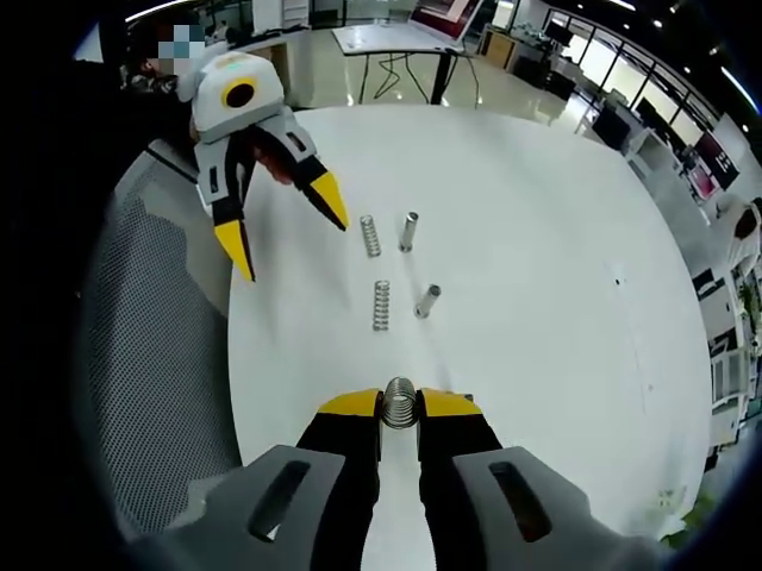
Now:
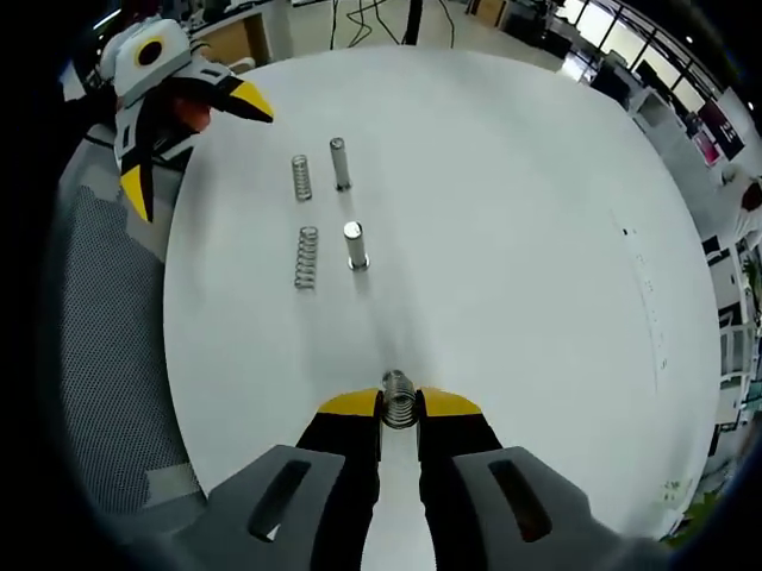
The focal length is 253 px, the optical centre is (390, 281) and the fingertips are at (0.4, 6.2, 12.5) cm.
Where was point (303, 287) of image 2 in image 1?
[380, 329]
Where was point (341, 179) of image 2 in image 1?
[405, 241]
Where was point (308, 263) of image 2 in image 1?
[384, 310]
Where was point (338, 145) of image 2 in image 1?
[412, 218]
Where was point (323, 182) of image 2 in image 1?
[386, 240]
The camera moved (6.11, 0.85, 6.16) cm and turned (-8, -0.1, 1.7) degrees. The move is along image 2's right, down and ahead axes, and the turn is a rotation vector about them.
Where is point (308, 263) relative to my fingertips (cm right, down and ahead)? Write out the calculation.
In image 1: (384, 310)
Lens distortion: small
Corrected for the turn = (384, 310) rotated by (8, 0.1, -1.7) degrees = (385, 275)
Parallax in x = 385 - 308 = 77 px
Pixels from centre = 385 - 390 = -5 px
Depth = (focal length * move right - pixels from centre * move ahead) / parallax = (253 * 6.11 - (-5) * 6.16) / 77 = (1545.83 - (-30.8)) / 77 = 1576.63 / 77 = 20.5 cm
Right of the camera ~ -6.9 cm
Down from the camera ~ -1.5 cm
From the fingertips = (right, down, depth) - fingertips = (-6.9, -1.5, 20.5) - (0.4, 6.2, 12.5) = (-7.3, -7.7, 8.0) cm
Between the fingers? no
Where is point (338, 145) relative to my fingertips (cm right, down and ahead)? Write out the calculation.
In image 1: (412, 218)
Lens distortion: too large to triangulate
Depth ~ 17.3 cm
Right of the camera ~ -4.0 cm
Down from the camera ~ -10.6 cm
From the fingertips = (right, down, depth) - fingertips = (-4.0, -10.6, 17.3) - (0.4, 6.2, 12.5) = (-4.4, -16.8, 4.8) cm
Between the fingers? no
